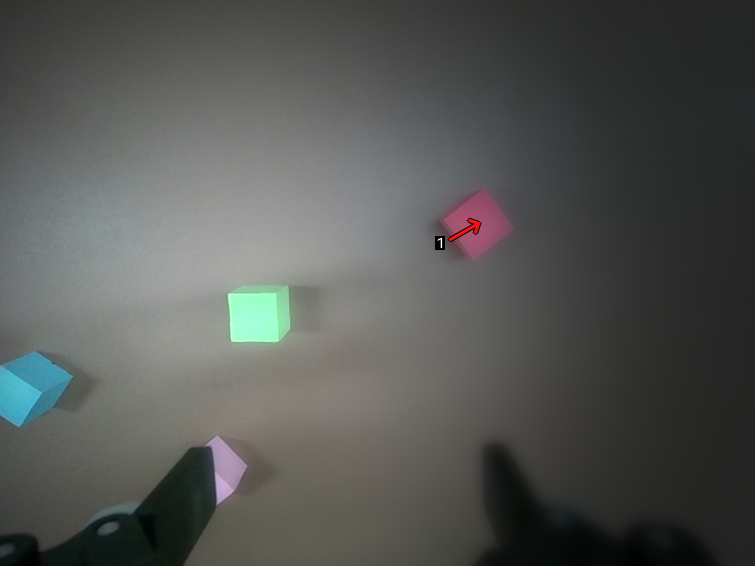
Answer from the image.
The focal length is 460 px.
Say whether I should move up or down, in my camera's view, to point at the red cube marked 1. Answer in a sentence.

As shown by the wrist cam, the gripper reaches the red cube marked 1 in aim by moving up.

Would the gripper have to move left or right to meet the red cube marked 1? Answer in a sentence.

The side of the gripper that the red cube marked 1 is on is the right.

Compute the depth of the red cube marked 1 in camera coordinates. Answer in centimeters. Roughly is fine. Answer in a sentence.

From the viewpoint of this photo, the red cube marked 1 is 52 cm away.

